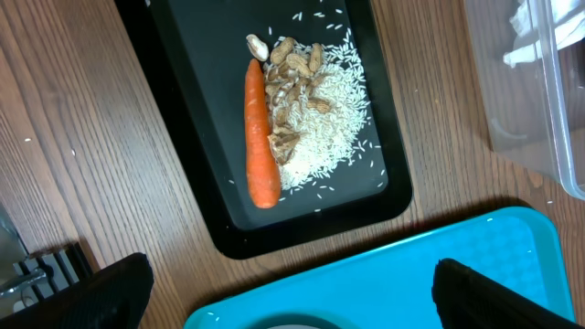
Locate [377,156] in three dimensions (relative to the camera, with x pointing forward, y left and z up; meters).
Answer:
(0.292, -0.082, 0.009)

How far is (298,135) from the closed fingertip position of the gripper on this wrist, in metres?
0.179

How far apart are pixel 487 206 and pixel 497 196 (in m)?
0.015

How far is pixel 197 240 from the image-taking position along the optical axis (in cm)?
31.9

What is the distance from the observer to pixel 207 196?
285 mm

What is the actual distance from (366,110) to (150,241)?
264 millimetres

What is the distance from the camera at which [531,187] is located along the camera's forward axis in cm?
30.1

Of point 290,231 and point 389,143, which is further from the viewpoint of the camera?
point 290,231

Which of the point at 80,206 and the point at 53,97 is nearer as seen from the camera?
the point at 53,97

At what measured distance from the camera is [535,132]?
0.214m

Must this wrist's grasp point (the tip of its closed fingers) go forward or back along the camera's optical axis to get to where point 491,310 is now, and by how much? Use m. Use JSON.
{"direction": "back", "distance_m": 0.026}

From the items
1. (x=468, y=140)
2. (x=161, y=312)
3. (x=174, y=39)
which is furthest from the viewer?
(x=161, y=312)

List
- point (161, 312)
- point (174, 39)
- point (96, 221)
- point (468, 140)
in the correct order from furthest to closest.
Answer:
1. point (161, 312)
2. point (96, 221)
3. point (468, 140)
4. point (174, 39)

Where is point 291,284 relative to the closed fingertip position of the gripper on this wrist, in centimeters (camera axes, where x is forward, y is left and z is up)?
(23.2, 0.2, -9.8)

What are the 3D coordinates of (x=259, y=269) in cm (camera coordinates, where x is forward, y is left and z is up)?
(32.6, 3.9, -11.4)

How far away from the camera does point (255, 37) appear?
26.1 centimetres

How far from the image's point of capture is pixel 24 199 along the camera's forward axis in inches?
12.16

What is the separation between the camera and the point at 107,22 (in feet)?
0.878

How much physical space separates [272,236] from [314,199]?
0.185 feet

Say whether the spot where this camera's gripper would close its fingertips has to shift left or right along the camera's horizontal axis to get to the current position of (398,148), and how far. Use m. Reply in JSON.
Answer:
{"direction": "right", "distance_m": 0.093}

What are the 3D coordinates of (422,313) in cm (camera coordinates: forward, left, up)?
(33.6, -14.7, -16.8)

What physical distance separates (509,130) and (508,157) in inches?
1.28

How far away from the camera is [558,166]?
196 millimetres

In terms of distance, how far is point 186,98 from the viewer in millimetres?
280

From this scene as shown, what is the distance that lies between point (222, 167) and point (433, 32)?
235 mm

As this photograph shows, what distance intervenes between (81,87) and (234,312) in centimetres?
28.3

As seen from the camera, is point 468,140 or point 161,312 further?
point 161,312
